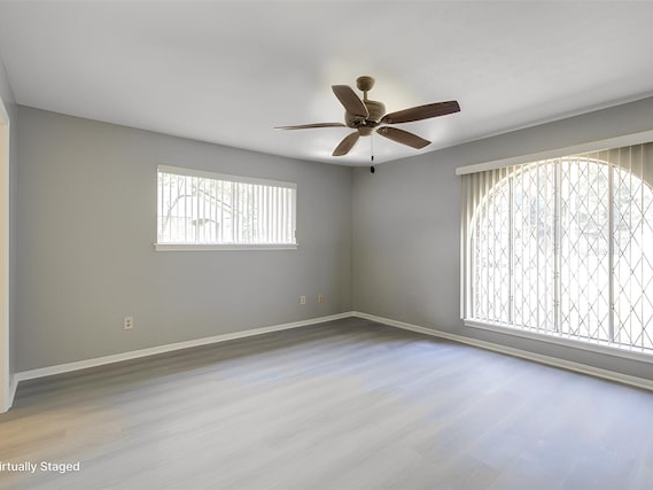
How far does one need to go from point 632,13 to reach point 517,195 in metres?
2.04

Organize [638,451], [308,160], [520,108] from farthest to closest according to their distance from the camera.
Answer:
1. [308,160]
2. [520,108]
3. [638,451]

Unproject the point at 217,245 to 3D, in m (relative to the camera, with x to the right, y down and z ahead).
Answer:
(-1.28, 0.00, 4.17)

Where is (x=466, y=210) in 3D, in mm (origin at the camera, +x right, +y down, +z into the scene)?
(1636, -401, 3996)

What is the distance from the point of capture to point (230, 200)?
171 inches

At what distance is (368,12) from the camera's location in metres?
1.77

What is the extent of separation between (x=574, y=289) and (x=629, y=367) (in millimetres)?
737

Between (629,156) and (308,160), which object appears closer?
(629,156)

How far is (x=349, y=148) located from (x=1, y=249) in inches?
104

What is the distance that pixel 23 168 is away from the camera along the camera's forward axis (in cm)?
312

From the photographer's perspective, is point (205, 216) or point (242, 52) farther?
point (205, 216)

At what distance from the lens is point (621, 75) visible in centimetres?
235

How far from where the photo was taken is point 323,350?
3804mm

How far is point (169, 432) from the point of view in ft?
7.25

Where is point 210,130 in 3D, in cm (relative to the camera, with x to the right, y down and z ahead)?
(-120, -119, 368)

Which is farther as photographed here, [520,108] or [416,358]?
[416,358]

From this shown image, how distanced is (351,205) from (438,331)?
91.5 inches

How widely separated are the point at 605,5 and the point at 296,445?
9.33ft

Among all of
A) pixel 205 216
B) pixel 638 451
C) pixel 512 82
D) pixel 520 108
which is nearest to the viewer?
pixel 638 451

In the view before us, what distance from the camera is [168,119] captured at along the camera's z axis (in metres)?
3.40

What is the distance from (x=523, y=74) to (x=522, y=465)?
2446 mm

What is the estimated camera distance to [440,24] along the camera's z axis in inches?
73.1

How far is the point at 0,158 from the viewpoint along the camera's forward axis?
97.5 inches
